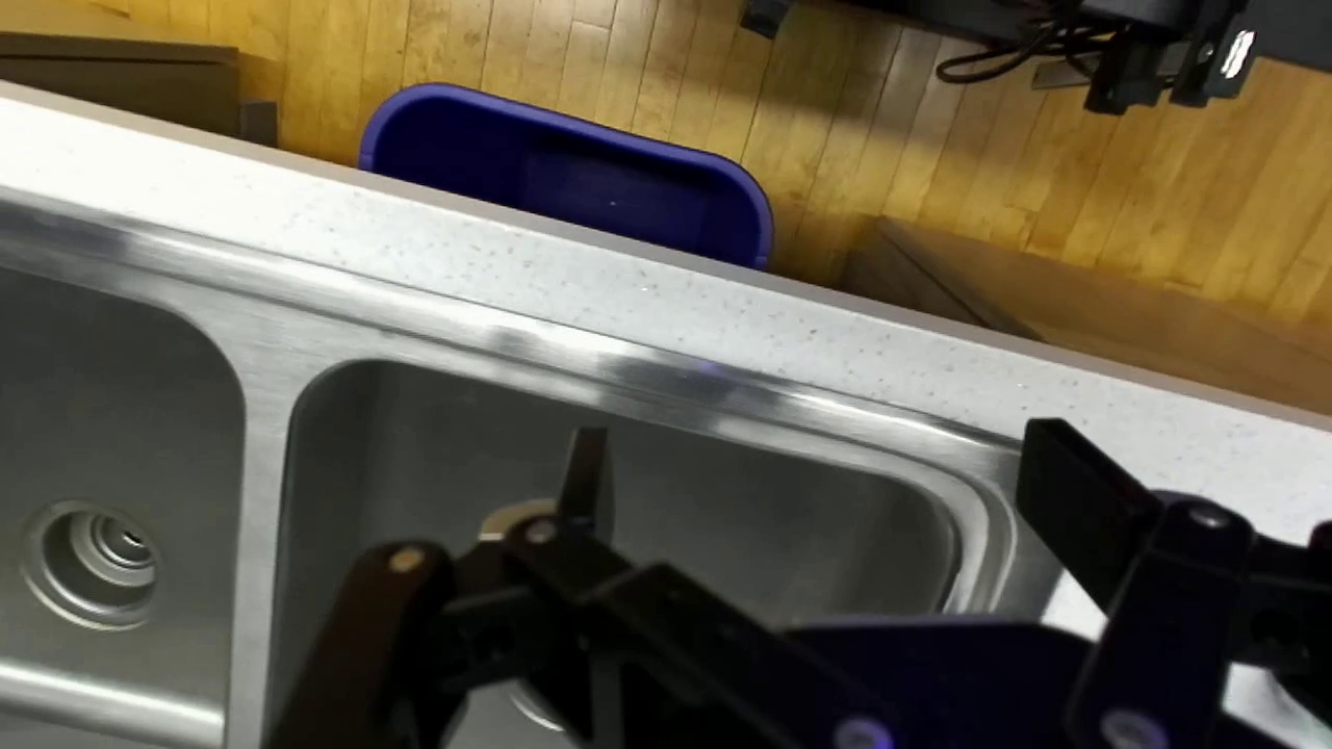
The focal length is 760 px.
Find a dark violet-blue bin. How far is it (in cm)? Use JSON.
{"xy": [492, 149], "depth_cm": 88.5}
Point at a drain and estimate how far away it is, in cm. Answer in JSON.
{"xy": [90, 563], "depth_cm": 60.9}
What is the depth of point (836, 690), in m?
0.074
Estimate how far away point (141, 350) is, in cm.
51.3
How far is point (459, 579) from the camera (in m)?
0.113
